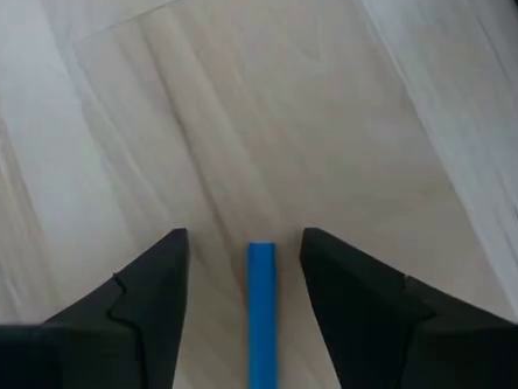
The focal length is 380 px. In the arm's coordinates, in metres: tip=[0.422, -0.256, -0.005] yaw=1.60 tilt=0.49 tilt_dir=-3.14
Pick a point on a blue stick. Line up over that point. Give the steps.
Blue stick: pixel (260, 312)
Where the gripper would land: (250, 247)
Gap right in the image ≈ 0.003 m
Gap up in the image ≈ -0.017 m
Image right, in the arm's axes = (cos(yaw), sin(yaw)) = (cos(1.60), sin(1.60)) = (-0.029, 1.000)
Image up, in the arm's axes = (-sin(yaw), cos(yaw)) = (-1.000, -0.029)
Move = gap right * image right + gap up * image up = 0.003 * (-0.029, 1.000) + (-0.017) * (-1.000, -0.029) = (0.017, 0.003) m
New position = tip + move = (0.422, -0.256) + (0.017, 0.003) = (0.439, -0.253) m
Distance to move = sqrt(0.017^2 + 0.003^2) = 0.017 m
Lined up before moving (within 0.02 m)? 0.017 < 0.02, so yes
